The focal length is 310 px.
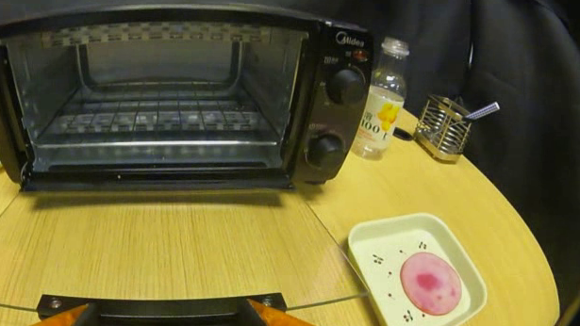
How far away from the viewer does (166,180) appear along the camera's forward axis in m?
0.243

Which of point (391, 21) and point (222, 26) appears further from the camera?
point (391, 21)

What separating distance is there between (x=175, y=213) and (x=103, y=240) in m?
0.070

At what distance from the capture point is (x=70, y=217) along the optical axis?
20.4cm

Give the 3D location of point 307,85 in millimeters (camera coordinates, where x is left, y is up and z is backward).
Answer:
(-18, 70, -239)

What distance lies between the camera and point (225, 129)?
30.8 centimetres

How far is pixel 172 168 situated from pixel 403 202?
0.265 meters

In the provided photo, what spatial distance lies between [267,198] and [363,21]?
23.36 inches

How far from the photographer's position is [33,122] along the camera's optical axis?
0.195 metres

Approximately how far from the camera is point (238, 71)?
406mm

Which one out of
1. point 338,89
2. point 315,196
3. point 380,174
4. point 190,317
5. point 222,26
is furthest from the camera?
point 380,174

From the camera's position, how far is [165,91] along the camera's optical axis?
38.2 centimetres

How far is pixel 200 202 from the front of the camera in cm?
26.5

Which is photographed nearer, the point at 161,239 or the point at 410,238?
the point at 161,239

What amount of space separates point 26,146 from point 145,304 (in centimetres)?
19.3

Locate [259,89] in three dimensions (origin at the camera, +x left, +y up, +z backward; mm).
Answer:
(30, 92, -329)

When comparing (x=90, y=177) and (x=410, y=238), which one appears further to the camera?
(x=410, y=238)

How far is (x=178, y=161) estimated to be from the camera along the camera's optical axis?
10.14 inches

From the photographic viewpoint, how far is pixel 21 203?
0.639ft

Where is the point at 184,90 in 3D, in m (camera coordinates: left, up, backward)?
(0.142, 0.118, -0.395)

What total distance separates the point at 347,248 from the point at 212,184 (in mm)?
138

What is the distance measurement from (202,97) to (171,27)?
0.207 meters

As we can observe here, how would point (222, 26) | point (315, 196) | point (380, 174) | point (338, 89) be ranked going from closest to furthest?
point (222, 26) → point (338, 89) → point (315, 196) → point (380, 174)
